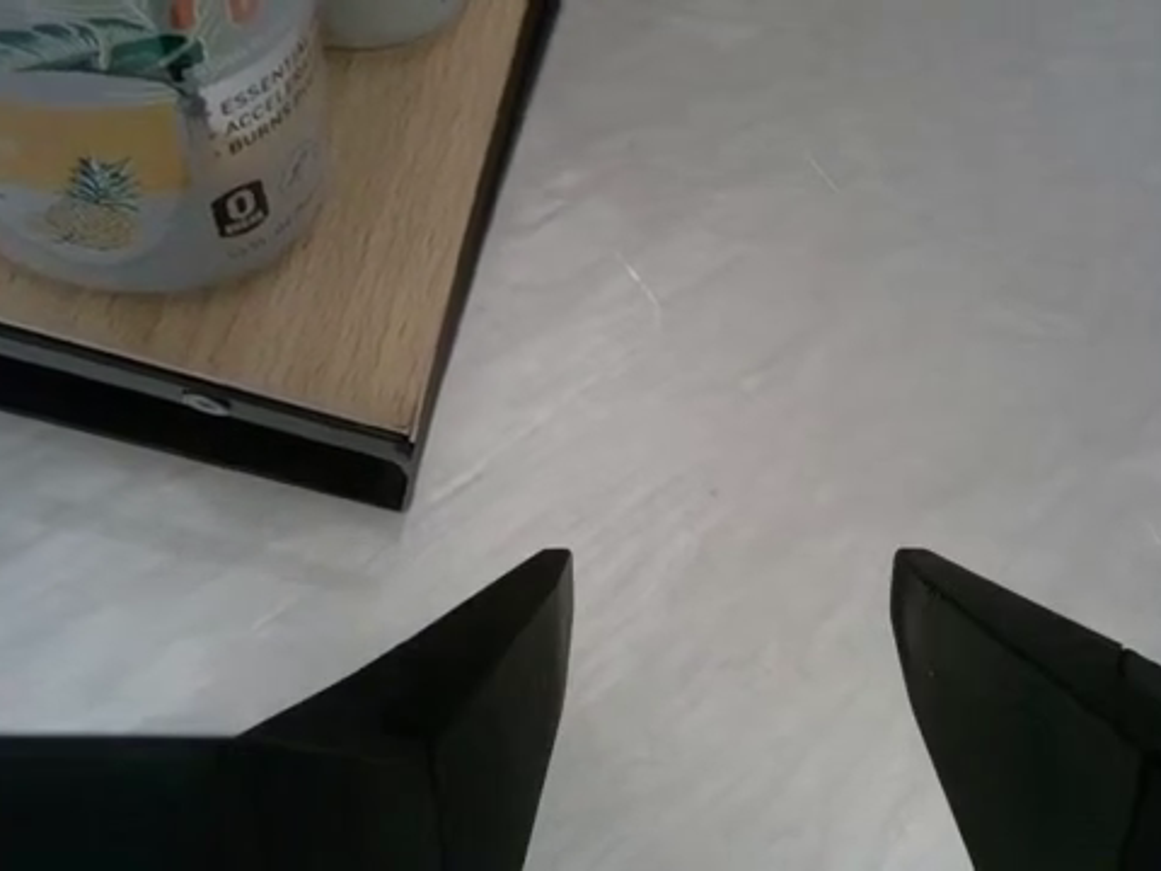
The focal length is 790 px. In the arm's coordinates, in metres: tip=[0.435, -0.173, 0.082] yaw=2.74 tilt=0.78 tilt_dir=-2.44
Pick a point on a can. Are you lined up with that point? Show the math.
Can: pixel (110, 122)
Going straight down, the gripper lands at: (557, 631)
Error right in the image ~ -0.081 m
Error up in the image ~ 0.046 m
Image right, in the arm's axes = (cos(yaw), sin(yaw)) = (cos(2.74), sin(2.74)) = (-0.920, 0.391)
Image up, in the arm's axes = (-sin(yaw), cos(yaw)) = (-0.391, -0.920)
Move = error right * image right + error up * image up = -0.081 * (-0.920, 0.391) + 0.046 * (-0.391, -0.920) = (0.057, -0.074) m
New position = tip + move = (0.435, -0.173) + (0.057, -0.074) = (0.492, -0.247) m
Length of the move = sqrt(0.057**2 + (-0.074)**2) = 0.093 m
Lined up (within 0.02 m)? 0.093 >= 0.02, so no
